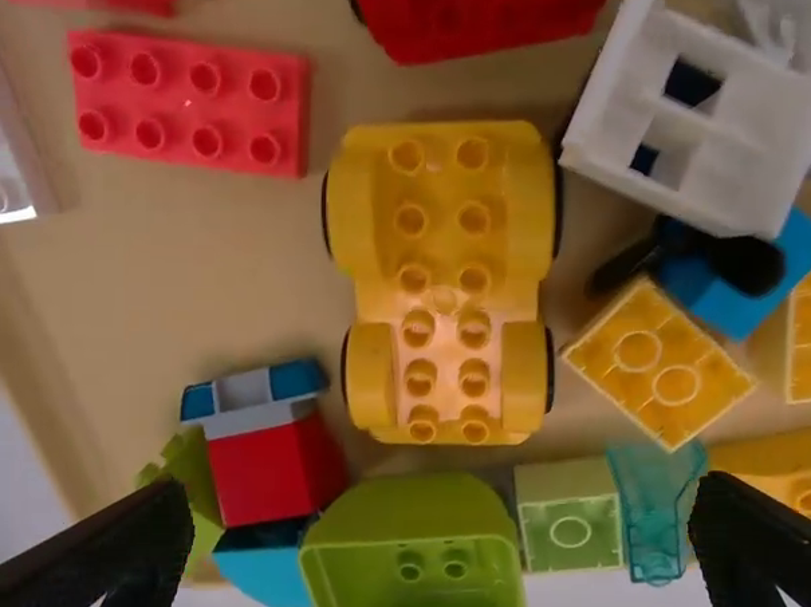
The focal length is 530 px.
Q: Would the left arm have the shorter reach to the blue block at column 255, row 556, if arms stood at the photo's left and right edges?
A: Yes
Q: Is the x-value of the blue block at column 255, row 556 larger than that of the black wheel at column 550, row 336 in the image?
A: No
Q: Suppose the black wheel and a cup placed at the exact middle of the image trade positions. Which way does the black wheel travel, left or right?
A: Left
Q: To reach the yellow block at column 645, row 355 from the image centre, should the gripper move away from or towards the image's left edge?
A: Away from
